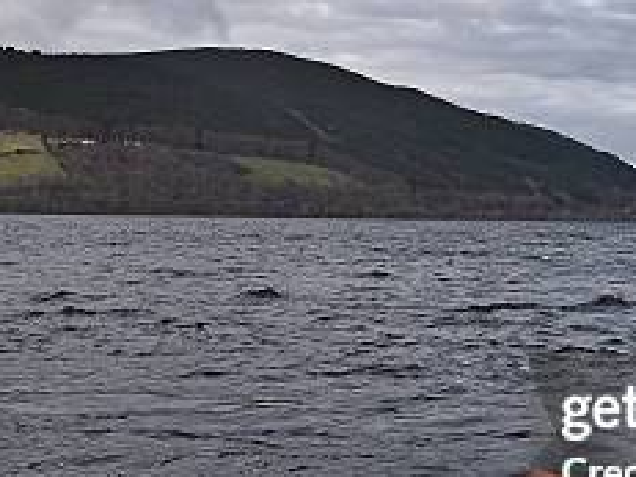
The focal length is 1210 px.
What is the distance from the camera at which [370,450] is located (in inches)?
755

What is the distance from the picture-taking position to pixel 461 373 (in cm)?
2825

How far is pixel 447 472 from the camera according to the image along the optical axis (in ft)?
57.7

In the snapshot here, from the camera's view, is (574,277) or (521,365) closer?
(521,365)

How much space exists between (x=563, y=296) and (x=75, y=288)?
2182 centimetres

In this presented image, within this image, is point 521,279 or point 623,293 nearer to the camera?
point 623,293

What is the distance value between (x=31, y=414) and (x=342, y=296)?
31008 mm

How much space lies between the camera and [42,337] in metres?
34.6

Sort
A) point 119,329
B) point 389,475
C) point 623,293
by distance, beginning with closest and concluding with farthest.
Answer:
point 389,475
point 119,329
point 623,293

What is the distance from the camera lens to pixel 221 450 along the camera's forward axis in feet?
62.8

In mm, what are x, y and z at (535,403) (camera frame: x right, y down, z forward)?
(4412, 3352, 24313)

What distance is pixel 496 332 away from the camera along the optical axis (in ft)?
124

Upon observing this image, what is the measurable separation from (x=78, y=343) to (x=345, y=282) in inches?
1160

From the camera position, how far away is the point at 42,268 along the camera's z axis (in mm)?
67628

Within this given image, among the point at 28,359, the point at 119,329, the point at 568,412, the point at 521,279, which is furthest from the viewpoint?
the point at 521,279

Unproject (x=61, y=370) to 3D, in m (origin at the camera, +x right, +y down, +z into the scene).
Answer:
(-5.83, 3.03, 27.98)

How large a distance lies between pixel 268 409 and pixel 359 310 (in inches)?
903

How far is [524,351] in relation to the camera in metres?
32.8

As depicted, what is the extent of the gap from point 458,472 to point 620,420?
6.58 metres

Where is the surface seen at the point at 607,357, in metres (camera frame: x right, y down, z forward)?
(7.71, 3.16, 31.91)

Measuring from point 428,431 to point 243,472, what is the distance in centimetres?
445

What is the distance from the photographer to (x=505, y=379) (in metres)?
27.5
